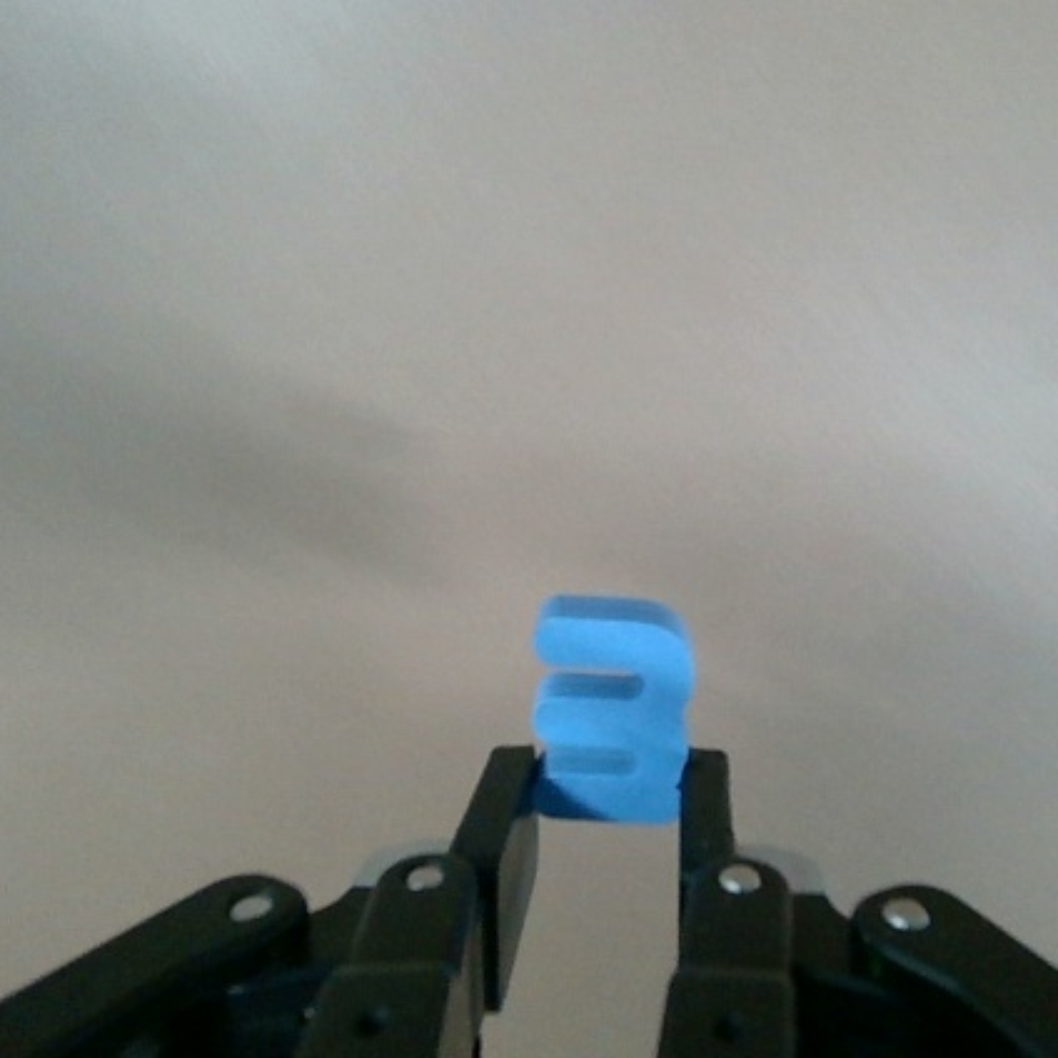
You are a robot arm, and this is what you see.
The true length of the small blue foam lowercase letter at x=610, y=712, not its pixel size, is 1.4 inches.
A gripper closing on the small blue foam lowercase letter at x=610, y=712 needs an opening of about 0.9 inches.
The range from the camera to the small blue foam lowercase letter at x=610, y=712 is 5.8 inches.
